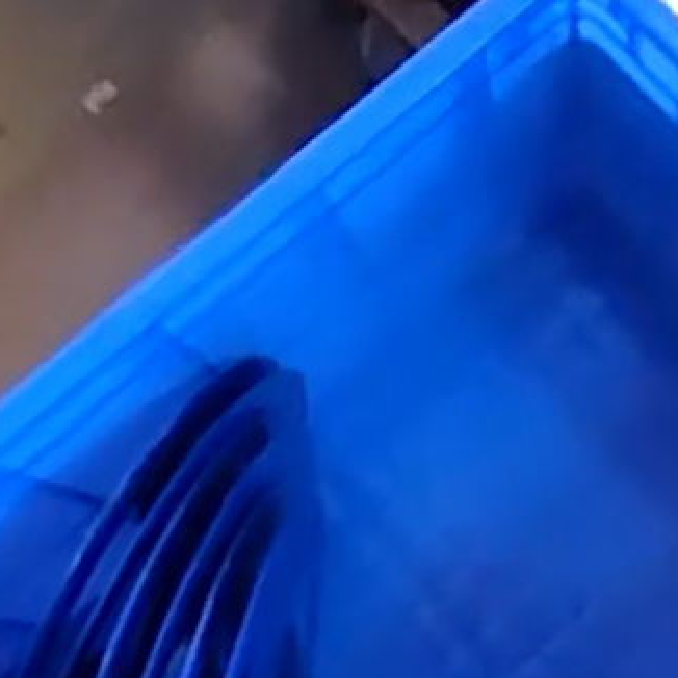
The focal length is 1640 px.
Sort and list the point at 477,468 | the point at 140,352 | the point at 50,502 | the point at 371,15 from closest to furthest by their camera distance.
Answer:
the point at 140,352 < the point at 50,502 < the point at 477,468 < the point at 371,15

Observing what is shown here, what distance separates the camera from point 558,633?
110.0 centimetres

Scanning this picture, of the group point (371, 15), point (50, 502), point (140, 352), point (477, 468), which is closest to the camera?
point (140, 352)

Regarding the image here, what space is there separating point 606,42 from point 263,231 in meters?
0.22

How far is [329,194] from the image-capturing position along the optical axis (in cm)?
83.4

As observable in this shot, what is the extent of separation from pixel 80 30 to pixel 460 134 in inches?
22.19

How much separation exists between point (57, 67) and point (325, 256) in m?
0.53

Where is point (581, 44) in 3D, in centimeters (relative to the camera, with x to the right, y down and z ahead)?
(12.9, -15.7, 87.2)

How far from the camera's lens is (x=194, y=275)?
811 millimetres

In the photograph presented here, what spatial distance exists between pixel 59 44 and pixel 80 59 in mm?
21

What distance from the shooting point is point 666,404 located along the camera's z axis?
1.11 metres

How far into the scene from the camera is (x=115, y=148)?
1.36m

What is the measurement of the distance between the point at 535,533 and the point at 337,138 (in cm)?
37.9

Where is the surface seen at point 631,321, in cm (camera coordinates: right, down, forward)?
(19.0, -1.2, 108.4)

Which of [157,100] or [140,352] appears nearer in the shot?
[140,352]

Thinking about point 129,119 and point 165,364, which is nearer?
point 165,364

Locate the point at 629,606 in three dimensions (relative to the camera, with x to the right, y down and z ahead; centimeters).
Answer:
(18.6, 17.0, 109.2)

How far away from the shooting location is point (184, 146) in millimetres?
1357

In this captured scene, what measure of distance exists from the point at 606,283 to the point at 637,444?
0.340ft

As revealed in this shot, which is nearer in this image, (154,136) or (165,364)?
(165,364)

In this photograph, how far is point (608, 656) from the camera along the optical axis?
1.10 m

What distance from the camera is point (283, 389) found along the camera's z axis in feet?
3.12

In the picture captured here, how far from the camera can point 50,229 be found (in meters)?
1.38
